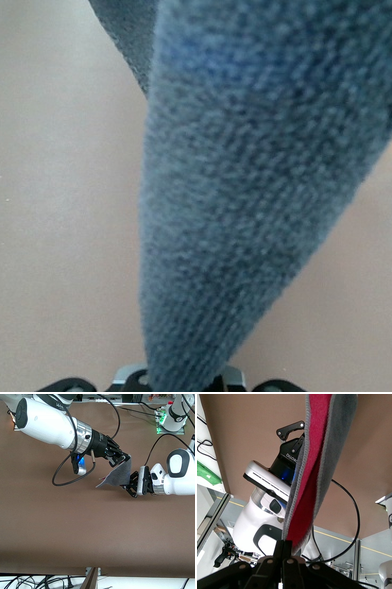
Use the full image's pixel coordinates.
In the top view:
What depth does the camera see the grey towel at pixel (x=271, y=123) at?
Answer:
~0.07m
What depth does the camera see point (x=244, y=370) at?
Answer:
~0.33m
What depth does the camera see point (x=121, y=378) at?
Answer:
~0.13m
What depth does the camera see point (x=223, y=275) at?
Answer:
~0.08m
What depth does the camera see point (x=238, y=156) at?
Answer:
~0.08m
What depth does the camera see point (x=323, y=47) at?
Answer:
~0.07m
